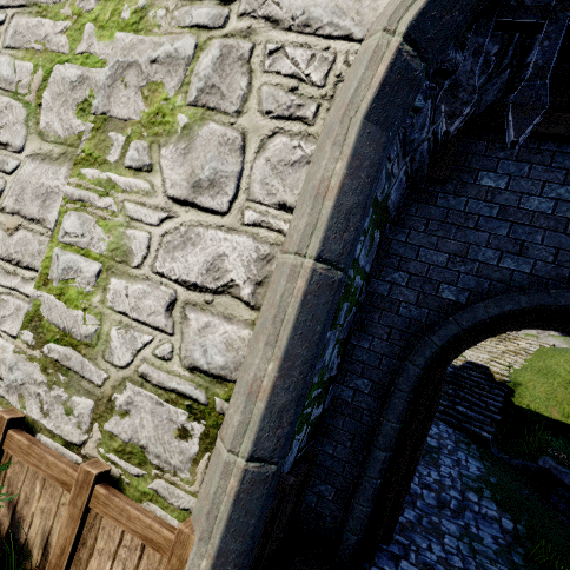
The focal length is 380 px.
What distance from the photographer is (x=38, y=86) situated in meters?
3.90

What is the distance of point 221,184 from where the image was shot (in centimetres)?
297

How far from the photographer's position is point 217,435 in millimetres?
2695

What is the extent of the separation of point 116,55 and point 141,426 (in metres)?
3.25

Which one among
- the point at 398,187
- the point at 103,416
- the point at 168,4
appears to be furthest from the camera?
the point at 398,187

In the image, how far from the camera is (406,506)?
6.45 meters

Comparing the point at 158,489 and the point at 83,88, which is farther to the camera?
the point at 83,88

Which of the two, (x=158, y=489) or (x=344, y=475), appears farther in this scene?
(x=344, y=475)

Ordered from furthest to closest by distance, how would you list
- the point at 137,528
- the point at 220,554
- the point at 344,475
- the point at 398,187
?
the point at 344,475, the point at 398,187, the point at 137,528, the point at 220,554

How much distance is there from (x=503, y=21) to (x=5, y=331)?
5.06 metres

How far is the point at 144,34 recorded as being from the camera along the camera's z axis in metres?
3.46

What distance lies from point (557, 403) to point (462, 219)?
13.1m

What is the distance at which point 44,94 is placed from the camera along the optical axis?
385 cm

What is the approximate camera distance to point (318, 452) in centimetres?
455

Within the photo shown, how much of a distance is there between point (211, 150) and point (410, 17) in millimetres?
1605

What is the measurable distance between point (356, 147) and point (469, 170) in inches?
121

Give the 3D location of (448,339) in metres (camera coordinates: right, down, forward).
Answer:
(1.93, 0.66, 4.37)

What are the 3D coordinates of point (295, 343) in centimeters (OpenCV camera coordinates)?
(7, 38, 239)

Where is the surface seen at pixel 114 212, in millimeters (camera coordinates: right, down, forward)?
(-1453, -608, 3298)

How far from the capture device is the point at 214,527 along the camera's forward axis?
2.35 metres

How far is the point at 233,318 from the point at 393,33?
2.12 metres

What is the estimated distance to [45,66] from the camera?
3902 mm
